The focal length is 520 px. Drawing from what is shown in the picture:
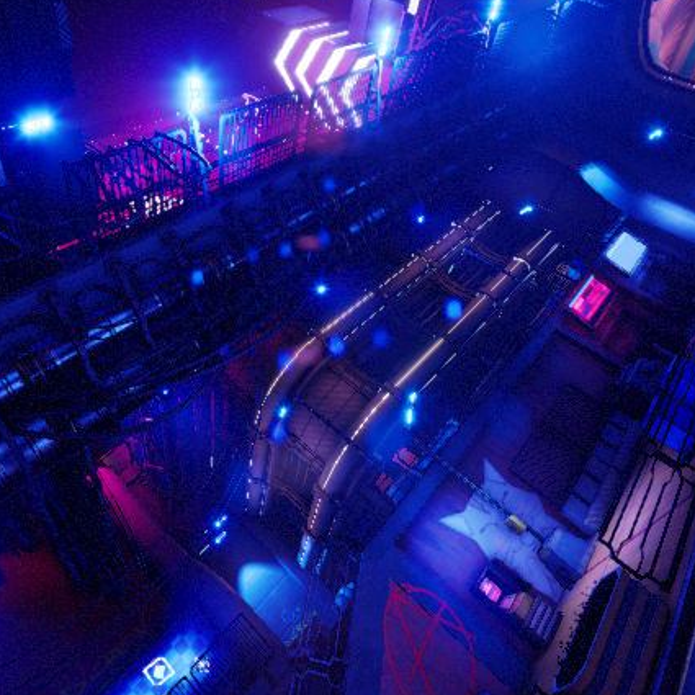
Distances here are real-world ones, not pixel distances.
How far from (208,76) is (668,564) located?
64208 millimetres

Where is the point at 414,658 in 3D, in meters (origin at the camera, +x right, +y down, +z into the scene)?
(1.54, 7.39, 13.72)

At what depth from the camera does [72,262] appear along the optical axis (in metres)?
7.78

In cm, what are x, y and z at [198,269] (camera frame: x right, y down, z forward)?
(-384, -205, 1302)

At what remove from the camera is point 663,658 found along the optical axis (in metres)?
8.66

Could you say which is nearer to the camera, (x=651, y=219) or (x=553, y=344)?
(x=553, y=344)

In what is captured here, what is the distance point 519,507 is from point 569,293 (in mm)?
11283

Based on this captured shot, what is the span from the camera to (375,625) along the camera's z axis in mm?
13948

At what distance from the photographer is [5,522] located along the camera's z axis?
2427 cm

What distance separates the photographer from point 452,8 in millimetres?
37105

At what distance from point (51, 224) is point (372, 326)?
21.9 metres

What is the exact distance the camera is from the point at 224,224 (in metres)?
13.9

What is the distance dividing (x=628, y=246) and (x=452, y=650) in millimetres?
21879

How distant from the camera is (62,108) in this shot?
62.0 m

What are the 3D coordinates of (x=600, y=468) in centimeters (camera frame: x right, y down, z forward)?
(802, 373, 1799)

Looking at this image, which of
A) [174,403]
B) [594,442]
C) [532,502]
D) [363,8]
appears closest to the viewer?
[532,502]

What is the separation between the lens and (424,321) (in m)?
30.8

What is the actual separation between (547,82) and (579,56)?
9010mm

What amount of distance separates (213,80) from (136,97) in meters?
18.0

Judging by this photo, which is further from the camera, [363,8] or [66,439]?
[363,8]

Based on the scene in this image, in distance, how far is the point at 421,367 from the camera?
26.8m

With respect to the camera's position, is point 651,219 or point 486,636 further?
point 651,219

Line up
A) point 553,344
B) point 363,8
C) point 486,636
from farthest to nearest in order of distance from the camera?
point 363,8 > point 553,344 > point 486,636
